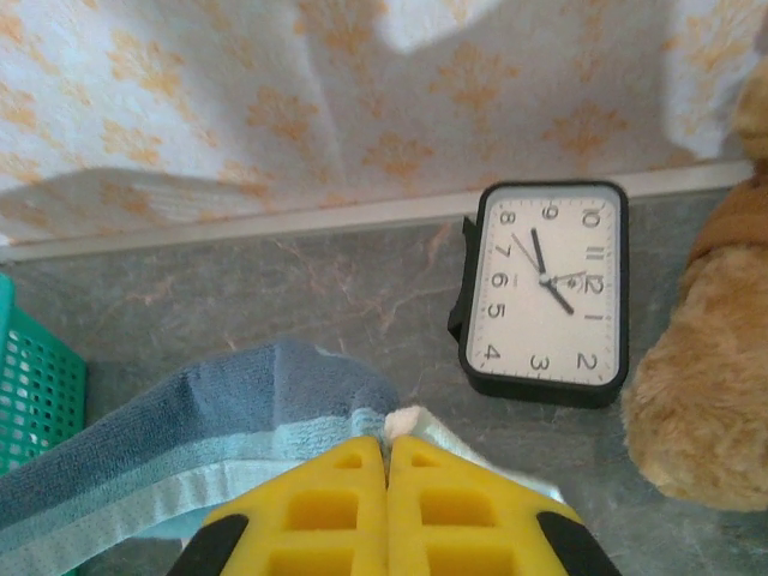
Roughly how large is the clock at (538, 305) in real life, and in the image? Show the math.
Actual span ≈ 14.8 cm
Endpoints: (538, 182), (538, 401)
Span in the image = 401 - 182 = 219 px
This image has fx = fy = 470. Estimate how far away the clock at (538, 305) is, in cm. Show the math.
Distance from the camera = focal length · actual span / span in the image = 470 · 14.8 / 219 = 31.8 cm
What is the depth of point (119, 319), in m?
0.45
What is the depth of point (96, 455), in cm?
16.7
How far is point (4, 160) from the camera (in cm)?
42.6
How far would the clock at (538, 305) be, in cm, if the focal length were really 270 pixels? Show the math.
Distance from the camera = focal length · actual span / span in the image = 270 · 14.8 / 219 = 18.2 cm
